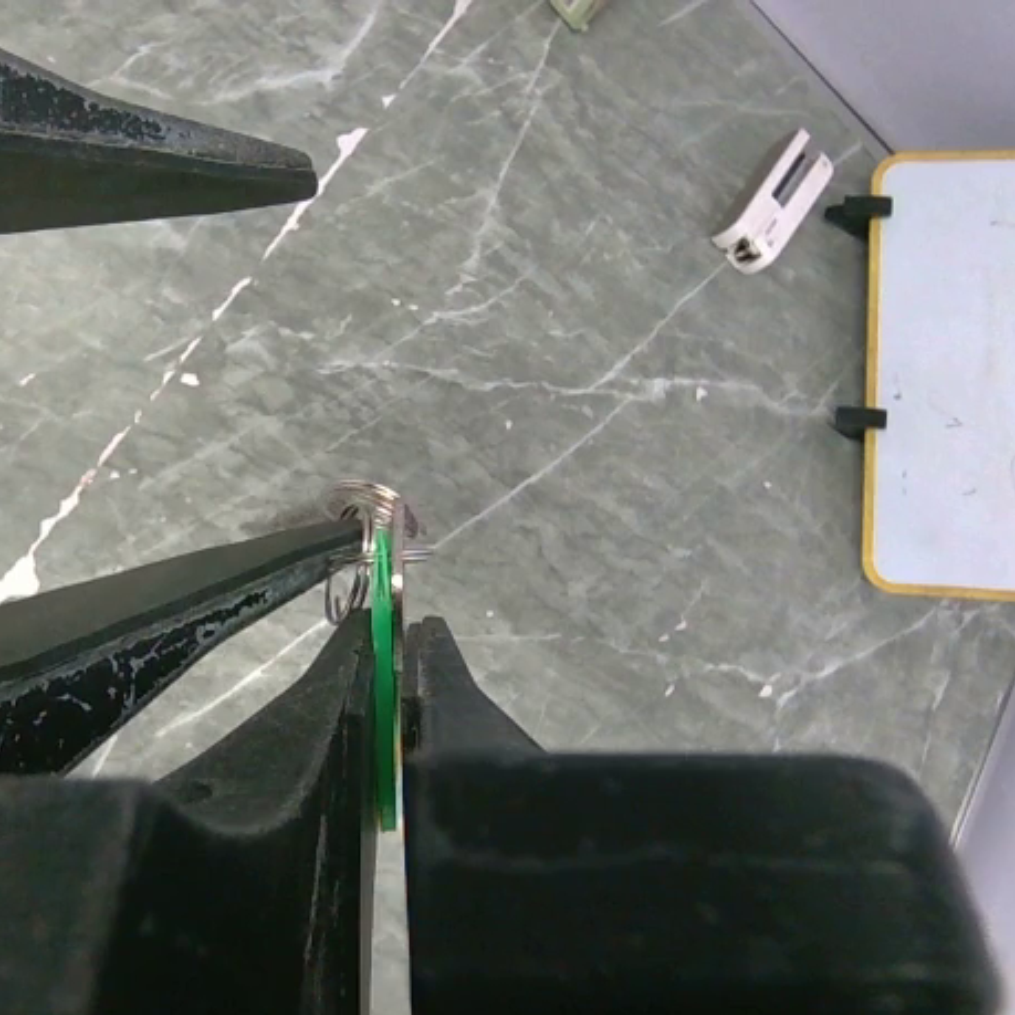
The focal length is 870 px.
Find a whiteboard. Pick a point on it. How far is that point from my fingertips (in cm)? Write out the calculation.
Where the fingertips would meet: pixel (416, 623), depth ≈ 14.9 cm
Whiteboard: pixel (996, 476), depth ≈ 55.7 cm
Ahead = object depth - fingertip depth = 55.7 - 14.9 = 40.8 cm
Right of the fingertips ≈ 36.6 cm
Down from the fingertips ≈ -4.8 cm
Total distance = sqrt(ahead^2 + right^2 + down^2) = sqrt(40.8^2 + 36.6^2 + (-4.8)^2) = 55.0 cm
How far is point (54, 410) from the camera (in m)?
0.407
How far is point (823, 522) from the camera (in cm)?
58.3
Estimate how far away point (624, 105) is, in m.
0.550
